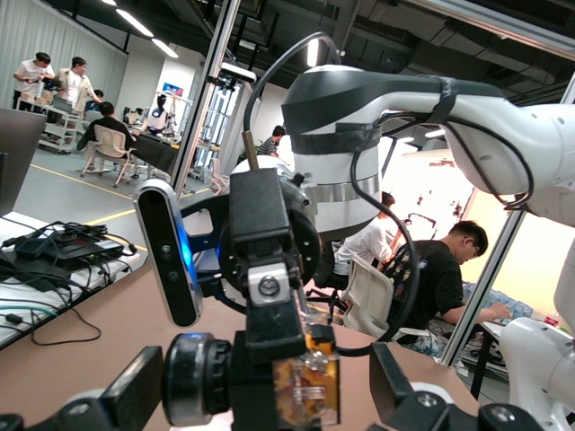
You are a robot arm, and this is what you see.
Q1. Let me know the depth of pixel x=225, y=329. Answer in cm. Leave out the unit.
A1. 104.7

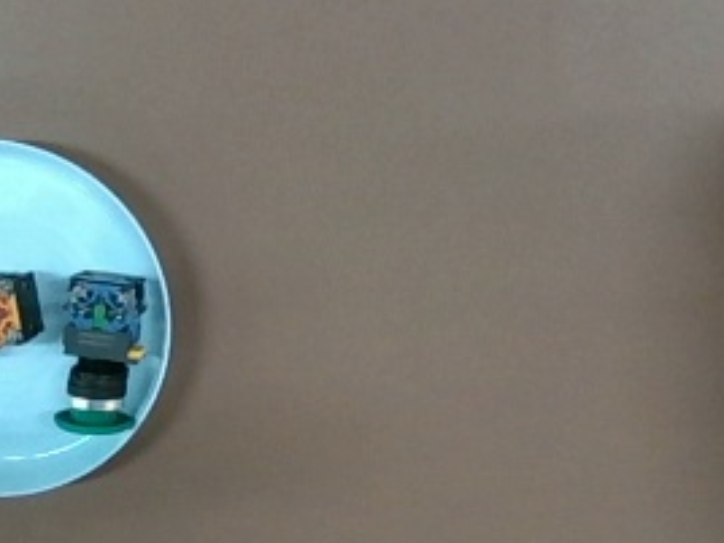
Q2. Let me know the depth of pixel x=538, y=41. Answer in cm. Leave out the unit.
A2. 51.6

